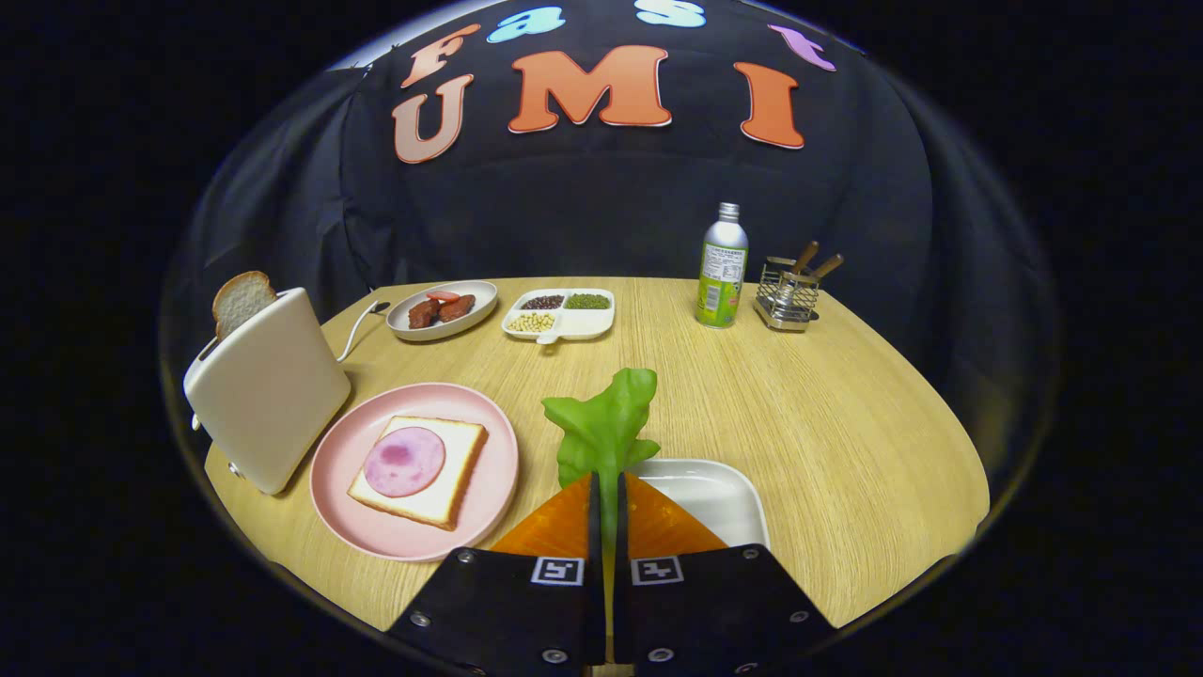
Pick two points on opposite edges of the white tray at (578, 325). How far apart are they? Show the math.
True span: about 17.6 cm
Opposite edges: (505, 316), (614, 316)
Span in the image = 614 - 505 = 109 px
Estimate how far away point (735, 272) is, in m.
0.396
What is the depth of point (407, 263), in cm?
82.5
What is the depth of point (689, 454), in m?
0.244
